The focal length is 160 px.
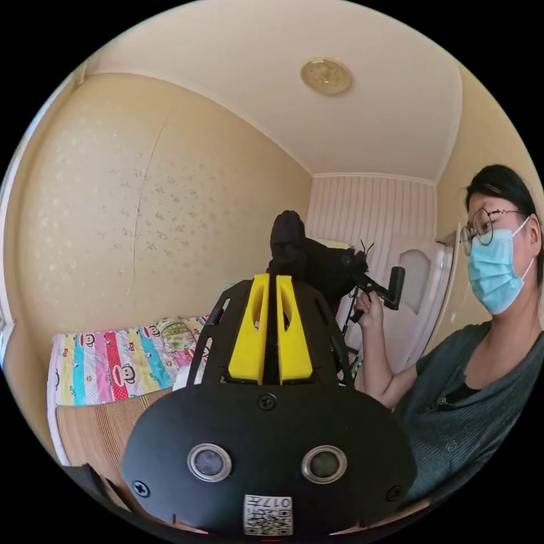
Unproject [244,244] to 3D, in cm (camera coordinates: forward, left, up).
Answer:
(180.4, 35.5, 38.0)

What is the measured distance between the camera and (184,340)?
109.6 cm

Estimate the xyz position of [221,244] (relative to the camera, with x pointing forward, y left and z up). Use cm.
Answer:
(157.3, 55.7, 33.9)

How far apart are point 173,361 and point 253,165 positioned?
6.865 feet

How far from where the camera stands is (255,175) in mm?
1667

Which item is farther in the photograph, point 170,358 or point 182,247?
point 182,247

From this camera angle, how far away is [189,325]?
1333 mm

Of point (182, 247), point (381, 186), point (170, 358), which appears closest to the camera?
point (170, 358)

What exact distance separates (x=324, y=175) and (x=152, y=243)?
2.770 metres

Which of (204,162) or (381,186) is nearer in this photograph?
(204,162)

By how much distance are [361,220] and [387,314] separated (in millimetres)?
1405

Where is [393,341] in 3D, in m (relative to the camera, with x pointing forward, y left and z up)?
(1.747, -1.647, -0.890)

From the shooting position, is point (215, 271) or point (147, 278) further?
point (215, 271)

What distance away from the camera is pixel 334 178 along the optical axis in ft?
7.602

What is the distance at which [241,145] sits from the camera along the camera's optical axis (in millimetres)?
1408

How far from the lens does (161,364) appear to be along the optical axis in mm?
814

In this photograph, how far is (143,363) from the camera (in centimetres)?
73.8

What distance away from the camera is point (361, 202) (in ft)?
6.824

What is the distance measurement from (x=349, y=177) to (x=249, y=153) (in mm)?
1671

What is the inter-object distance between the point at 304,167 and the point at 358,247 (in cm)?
162.6

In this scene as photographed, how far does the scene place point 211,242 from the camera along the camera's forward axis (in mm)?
1485

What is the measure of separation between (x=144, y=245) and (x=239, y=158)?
4.313ft

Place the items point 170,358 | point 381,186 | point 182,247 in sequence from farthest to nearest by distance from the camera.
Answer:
1. point 381,186
2. point 182,247
3. point 170,358
